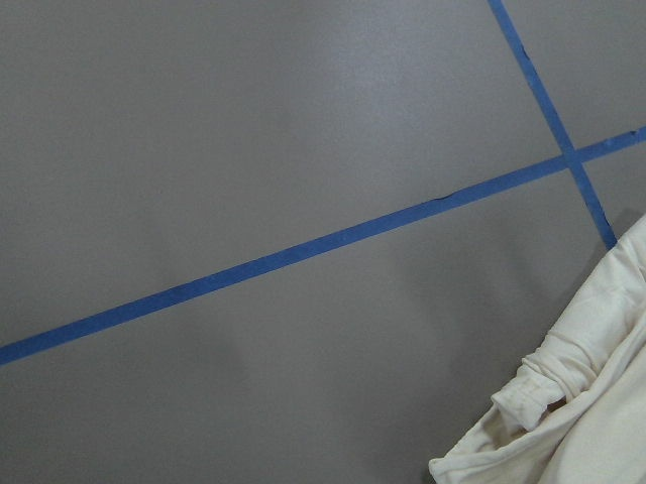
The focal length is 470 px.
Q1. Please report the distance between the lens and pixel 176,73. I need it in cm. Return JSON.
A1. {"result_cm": 30.9}

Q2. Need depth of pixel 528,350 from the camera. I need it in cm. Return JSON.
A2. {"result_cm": 29.2}

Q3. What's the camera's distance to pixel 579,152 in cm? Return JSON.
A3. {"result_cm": 32.1}

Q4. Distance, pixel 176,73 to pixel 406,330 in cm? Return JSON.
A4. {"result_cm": 22.3}

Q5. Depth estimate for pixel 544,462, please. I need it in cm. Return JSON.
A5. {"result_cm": 26.7}

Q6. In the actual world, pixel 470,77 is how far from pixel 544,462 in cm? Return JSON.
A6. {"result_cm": 24.9}

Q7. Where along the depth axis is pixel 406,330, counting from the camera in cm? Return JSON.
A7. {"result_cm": 28.8}

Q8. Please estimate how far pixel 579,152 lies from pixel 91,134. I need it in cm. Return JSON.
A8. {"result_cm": 32.3}

